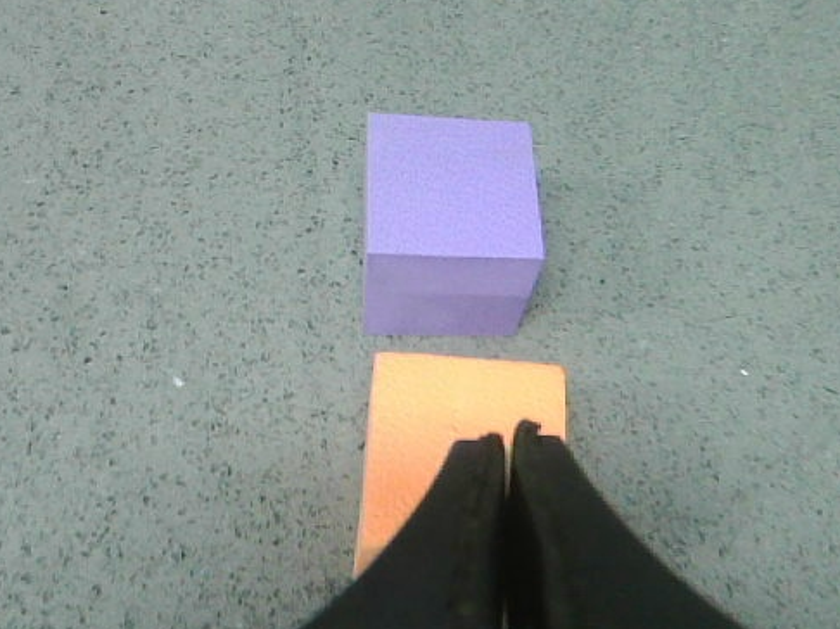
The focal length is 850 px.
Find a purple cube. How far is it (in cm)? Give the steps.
Position in the image: (453, 196)
Edge pixels: (454, 118), (454, 334)
Size in the image = 334 − 118 = 216 px
Actual size ≈ 8.3 cm
Depth = focal length × actual size ÷ size in the image = 850 × 8.3 ÷ 216 = 32.7 cm
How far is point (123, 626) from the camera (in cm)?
26.9
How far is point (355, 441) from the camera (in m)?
0.311
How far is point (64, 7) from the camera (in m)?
0.390
